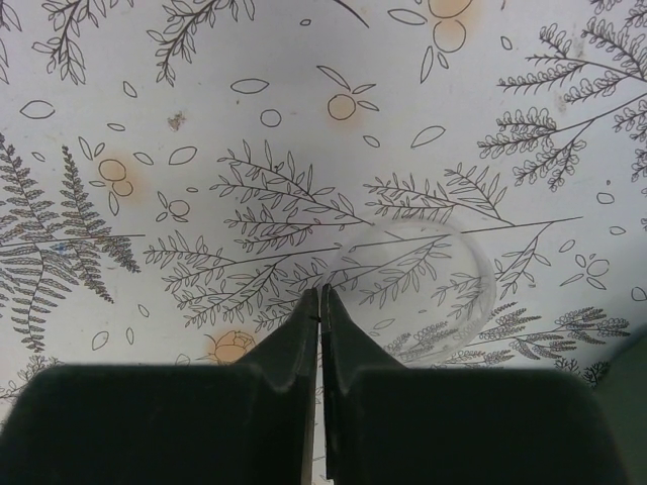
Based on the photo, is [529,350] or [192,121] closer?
[192,121]

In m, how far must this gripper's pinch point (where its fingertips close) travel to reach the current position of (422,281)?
0.040

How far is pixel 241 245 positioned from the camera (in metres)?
0.145

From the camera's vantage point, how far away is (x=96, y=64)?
0.116 m

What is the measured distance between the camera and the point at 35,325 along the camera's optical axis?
0.525 feet

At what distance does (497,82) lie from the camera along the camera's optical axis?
0.120 meters

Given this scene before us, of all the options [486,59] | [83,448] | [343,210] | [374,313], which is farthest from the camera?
[374,313]

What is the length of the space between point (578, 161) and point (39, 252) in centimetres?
19.3

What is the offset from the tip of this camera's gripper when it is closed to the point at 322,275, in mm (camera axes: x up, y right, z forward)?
(8, 1, 2)

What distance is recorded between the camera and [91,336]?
6.41 inches

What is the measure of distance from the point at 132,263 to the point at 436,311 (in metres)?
0.119

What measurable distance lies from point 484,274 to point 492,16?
0.286 feet

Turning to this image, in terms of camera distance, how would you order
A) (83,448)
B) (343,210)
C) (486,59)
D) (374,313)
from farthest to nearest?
(374,313)
(343,210)
(486,59)
(83,448)

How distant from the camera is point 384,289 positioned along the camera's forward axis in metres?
0.154

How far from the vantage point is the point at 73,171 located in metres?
0.131

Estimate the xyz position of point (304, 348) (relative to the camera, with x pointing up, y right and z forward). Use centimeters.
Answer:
(-2.3, -0.4, 9.0)

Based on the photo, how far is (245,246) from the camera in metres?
0.145

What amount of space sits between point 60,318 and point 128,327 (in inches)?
1.07

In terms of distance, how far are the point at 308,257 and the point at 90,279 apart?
84mm

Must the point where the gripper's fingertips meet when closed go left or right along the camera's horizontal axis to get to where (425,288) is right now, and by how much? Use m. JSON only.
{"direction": "right", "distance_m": 0.041}

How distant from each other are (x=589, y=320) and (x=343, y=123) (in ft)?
0.429

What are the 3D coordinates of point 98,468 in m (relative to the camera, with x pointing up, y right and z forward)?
(-0.017, -0.017, 0.029)

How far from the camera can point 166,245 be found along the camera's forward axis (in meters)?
0.144

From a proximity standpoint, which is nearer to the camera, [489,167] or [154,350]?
[489,167]

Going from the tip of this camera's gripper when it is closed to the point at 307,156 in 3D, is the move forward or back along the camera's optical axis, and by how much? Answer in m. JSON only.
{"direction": "back", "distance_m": 0.019}

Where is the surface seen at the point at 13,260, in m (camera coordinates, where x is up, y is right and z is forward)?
(-0.005, -0.115, 0.146)
